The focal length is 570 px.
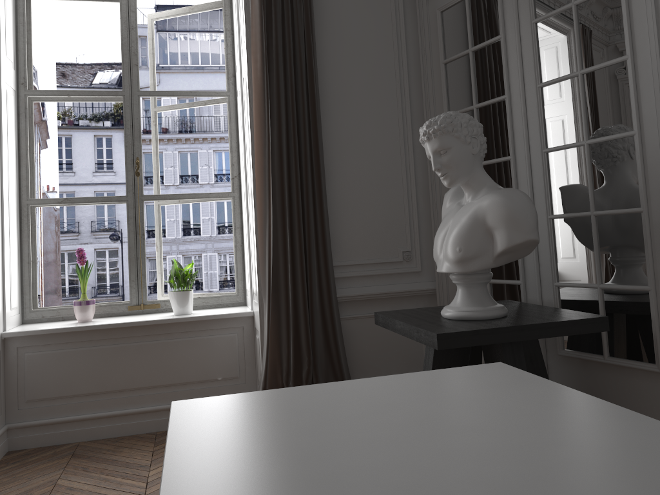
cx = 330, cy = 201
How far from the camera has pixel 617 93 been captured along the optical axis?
2526 millimetres

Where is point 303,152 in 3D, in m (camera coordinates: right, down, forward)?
(-0.16, -0.29, 3.40)

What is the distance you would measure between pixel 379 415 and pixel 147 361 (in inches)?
108

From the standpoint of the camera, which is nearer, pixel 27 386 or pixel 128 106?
pixel 27 386

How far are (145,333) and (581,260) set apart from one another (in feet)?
8.40

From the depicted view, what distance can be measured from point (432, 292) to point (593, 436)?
2.63 metres

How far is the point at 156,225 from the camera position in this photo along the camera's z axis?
4.41m

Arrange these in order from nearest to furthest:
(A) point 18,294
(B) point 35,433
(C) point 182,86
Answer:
(B) point 35,433
(A) point 18,294
(C) point 182,86

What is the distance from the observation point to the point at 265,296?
3.31 metres

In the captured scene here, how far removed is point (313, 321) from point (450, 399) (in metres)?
2.07

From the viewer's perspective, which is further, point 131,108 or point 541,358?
point 131,108

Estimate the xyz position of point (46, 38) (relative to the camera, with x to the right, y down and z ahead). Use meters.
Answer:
(-3.22, -1.85, 6.47)

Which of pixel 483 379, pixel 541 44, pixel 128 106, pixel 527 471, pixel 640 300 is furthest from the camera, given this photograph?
pixel 128 106

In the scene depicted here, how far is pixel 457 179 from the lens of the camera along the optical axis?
248 cm

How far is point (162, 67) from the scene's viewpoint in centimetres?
688

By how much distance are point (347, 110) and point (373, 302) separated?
1227mm

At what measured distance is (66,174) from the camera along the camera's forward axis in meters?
6.43

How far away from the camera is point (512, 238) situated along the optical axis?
227 centimetres

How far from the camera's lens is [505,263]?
2.38 m

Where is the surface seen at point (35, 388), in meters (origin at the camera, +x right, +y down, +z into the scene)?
(-1.76, 1.12, 3.40)

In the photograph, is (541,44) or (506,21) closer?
(541,44)

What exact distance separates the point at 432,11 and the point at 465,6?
30cm

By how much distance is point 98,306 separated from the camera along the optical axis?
3.81 meters
